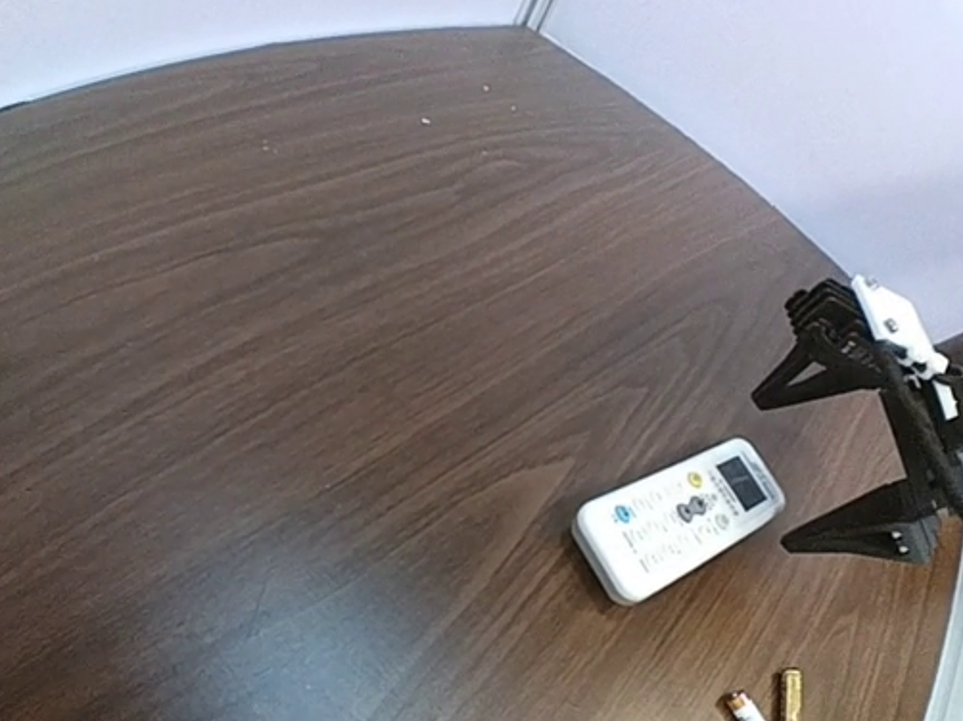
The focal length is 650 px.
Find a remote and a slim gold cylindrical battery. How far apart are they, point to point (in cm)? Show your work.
Remote: at (649, 532), depth: about 28.2 cm
Slim gold cylindrical battery: at (793, 679), depth: about 28.2 cm
Gap across the image: about 11.1 cm
Depth gap = 28.2 - 28.2 = 0.0 cm
Distance = sqrt(gap across the image^2 + depth gap^2) = sqrt(11.1^2 + 0.0^2) = 11.1 cm
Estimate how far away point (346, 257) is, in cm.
34.3
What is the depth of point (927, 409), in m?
0.248
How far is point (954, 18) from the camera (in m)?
0.424
